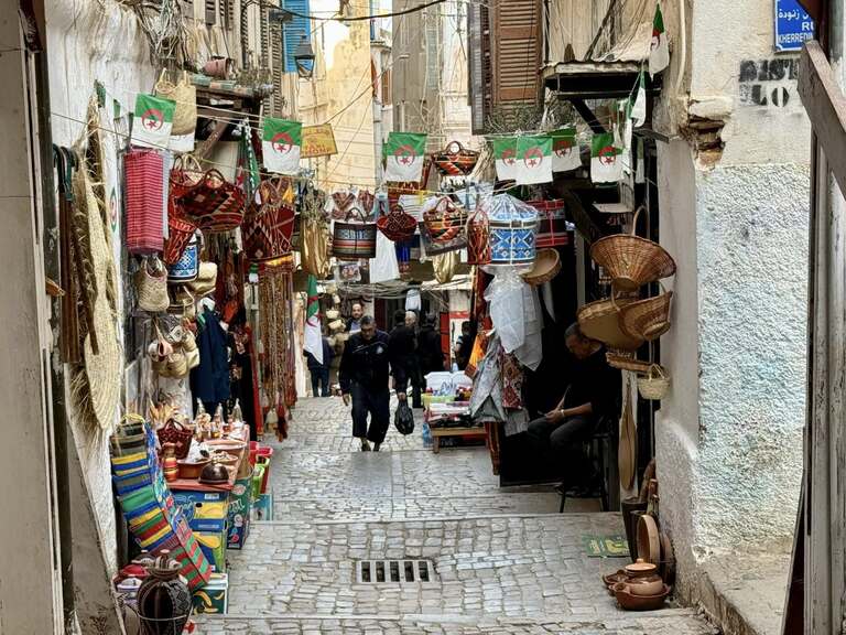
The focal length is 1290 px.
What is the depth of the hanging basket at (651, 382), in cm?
869.5
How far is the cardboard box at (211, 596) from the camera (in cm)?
828.9
